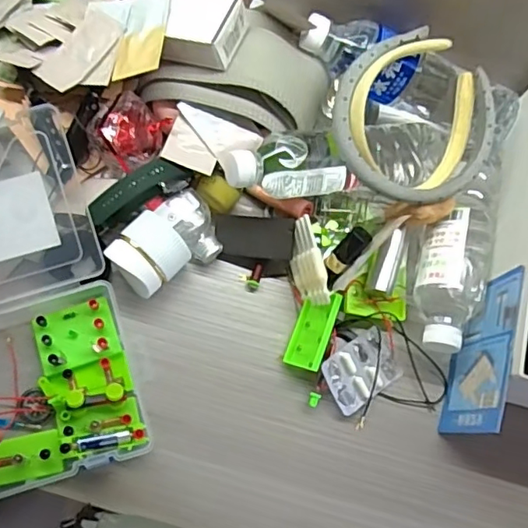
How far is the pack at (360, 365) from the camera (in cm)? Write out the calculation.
Edges: (326, 384), (394, 345)
Real span ~ 7.4 cm
Span in the image = sqrt((394 - 326)**2 + (384 - 345)**2) = 78 px
Focal length ~ 560 px
Depth = focal length * real span / span in the image = 560 * 7.4 / 78 = 53.1 cm
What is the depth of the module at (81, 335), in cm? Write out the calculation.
Edges: (36, 349), (116, 323)
Real span ~ 7.8 cm
Span in the image = sqrt((116 - 36)**2 + (349 - 323)**2) = 84 px
Depth = focal length * real span / span in the image = 560 * 7.8 / 84 = 52.0 cm
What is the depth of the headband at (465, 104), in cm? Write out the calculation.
Edges: (417, 28), (417, 204)
Real span ~ 15.6 cm
Span in the image = 204 - 28 = 176 px
Depth = focal length * real span / span in the image = 560 * 15.6 / 176 = 49.6 cm
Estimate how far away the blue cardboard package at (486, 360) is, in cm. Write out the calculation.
Edges: (497, 276), (468, 434)
Real span ~ 14.1 cm
Span in the image = sqrt((497 - 468)**2 + (434 - 276)**2) = 161 px
Depth = focal length * real span / span in the image = 560 * 14.1 / 161 = 49.0 cm
